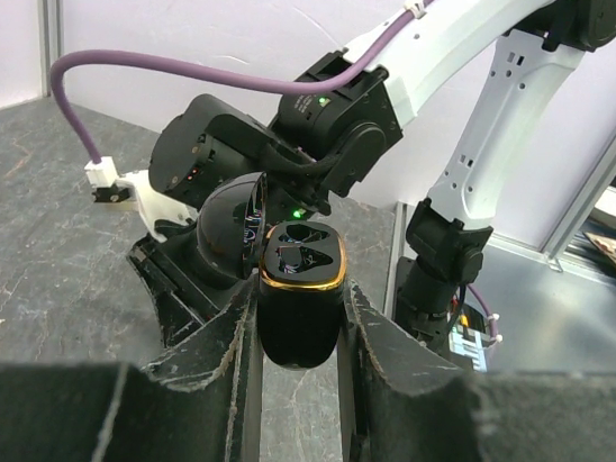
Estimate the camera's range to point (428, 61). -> 30.8 cm
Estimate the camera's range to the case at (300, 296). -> 12.0 cm
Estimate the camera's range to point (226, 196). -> 13.2 cm
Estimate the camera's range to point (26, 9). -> 77.0 cm
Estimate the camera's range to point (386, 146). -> 31.8 cm
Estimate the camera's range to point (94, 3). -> 79.1 cm
